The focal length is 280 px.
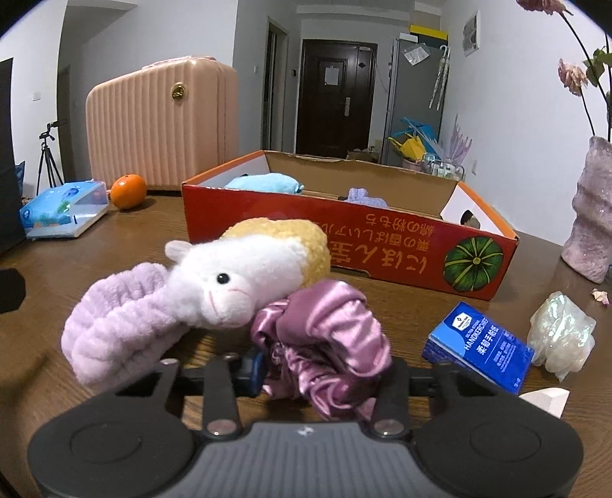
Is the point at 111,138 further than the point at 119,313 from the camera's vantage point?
Yes

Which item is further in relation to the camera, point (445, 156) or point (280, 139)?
point (280, 139)

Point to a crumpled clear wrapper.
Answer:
(562,333)

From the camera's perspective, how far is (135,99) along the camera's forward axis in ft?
1.136

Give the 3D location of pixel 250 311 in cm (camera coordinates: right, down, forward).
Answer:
(-2.8, 1.7, 13.7)

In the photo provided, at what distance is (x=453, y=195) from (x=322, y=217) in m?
0.277

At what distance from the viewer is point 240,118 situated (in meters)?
2.539

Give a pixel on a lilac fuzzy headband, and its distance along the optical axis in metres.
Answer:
[111, 326], 0.131 metres

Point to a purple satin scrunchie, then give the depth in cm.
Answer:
[325,337], 8.4 cm

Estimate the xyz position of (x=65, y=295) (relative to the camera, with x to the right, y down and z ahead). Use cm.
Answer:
(-23.8, 1.9, 20.5)

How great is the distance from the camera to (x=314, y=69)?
12.036 ft

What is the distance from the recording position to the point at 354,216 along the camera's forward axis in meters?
0.231

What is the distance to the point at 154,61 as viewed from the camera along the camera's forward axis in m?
2.012

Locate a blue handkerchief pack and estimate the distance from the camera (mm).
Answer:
(477, 349), 156 mm

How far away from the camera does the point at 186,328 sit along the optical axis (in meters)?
0.170

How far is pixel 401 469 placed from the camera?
42mm

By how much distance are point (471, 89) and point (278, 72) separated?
8.932 ft

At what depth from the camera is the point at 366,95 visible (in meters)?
3.760

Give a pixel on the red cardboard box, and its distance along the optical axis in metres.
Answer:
(382,252), 0.244 metres

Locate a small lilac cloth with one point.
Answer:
(363, 199)

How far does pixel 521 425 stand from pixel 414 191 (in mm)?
425

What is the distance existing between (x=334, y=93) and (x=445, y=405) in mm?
4794
